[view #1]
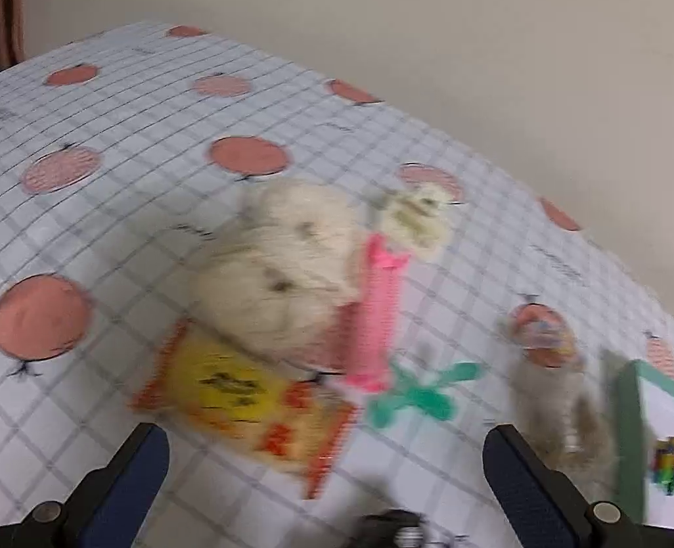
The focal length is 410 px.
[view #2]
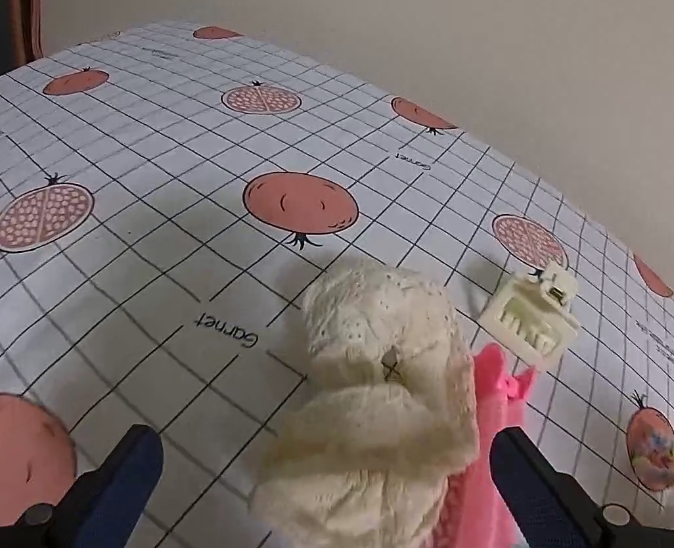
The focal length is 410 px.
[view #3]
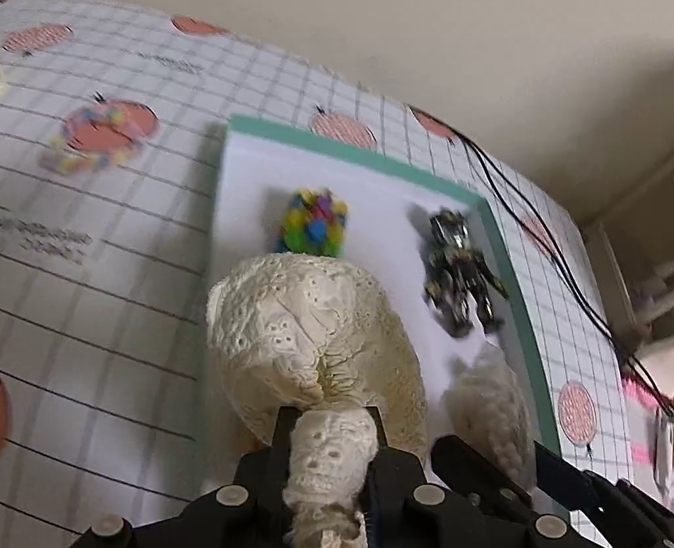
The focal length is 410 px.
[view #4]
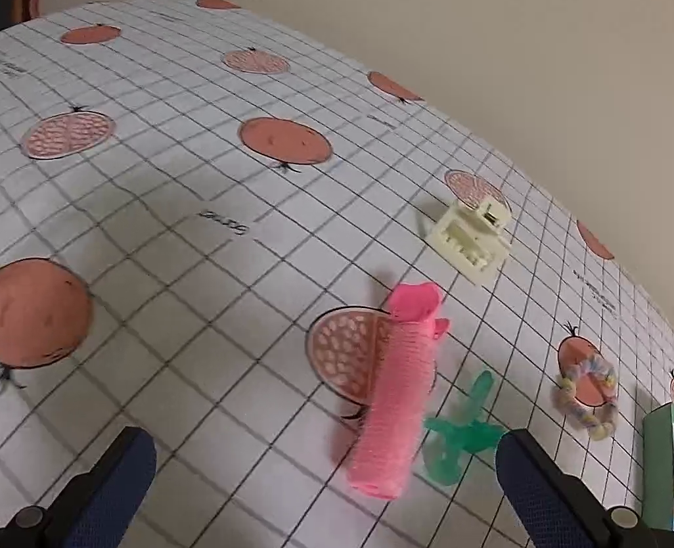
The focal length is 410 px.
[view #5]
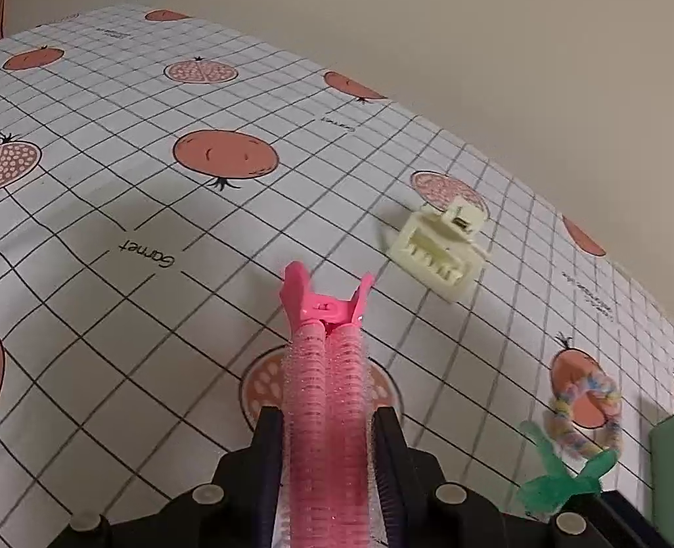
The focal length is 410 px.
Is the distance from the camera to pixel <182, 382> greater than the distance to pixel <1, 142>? Nope
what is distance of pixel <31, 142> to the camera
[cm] 21.5 cm
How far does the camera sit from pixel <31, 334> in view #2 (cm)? 15.0 cm
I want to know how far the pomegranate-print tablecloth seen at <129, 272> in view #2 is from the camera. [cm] 18.7 cm
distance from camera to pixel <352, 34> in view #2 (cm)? 41.8 cm
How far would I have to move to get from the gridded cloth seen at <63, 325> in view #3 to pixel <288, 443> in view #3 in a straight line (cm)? 14.4 cm
